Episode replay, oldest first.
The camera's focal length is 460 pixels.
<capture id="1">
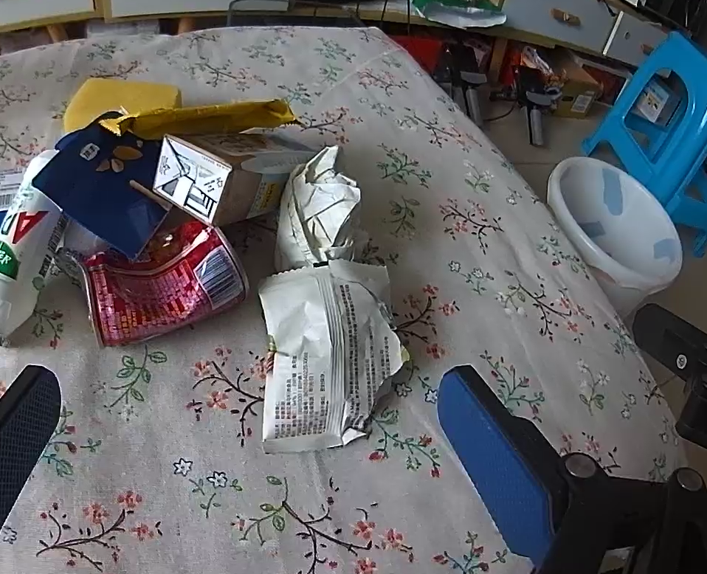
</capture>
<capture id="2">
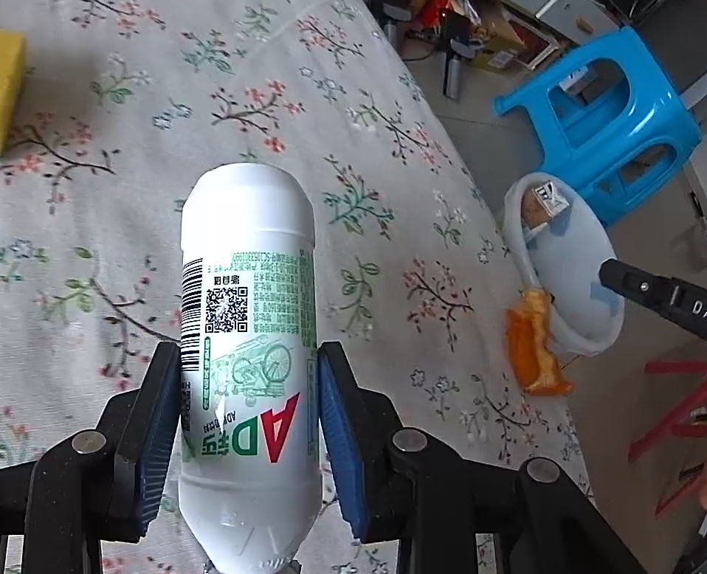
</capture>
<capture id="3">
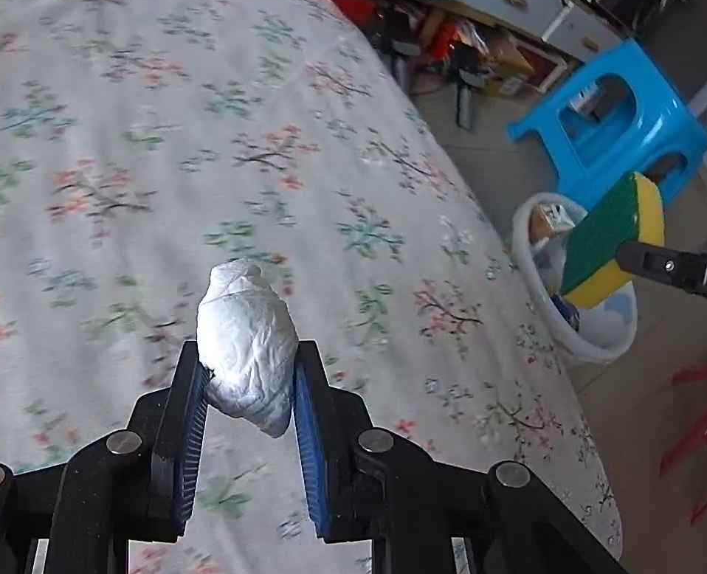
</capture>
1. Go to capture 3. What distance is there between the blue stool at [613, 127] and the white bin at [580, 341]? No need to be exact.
111 centimetres
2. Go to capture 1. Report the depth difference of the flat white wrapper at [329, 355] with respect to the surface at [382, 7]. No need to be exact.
-70 centimetres
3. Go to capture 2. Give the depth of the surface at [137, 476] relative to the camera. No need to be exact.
7 centimetres
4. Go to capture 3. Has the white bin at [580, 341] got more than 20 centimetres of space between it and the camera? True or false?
true
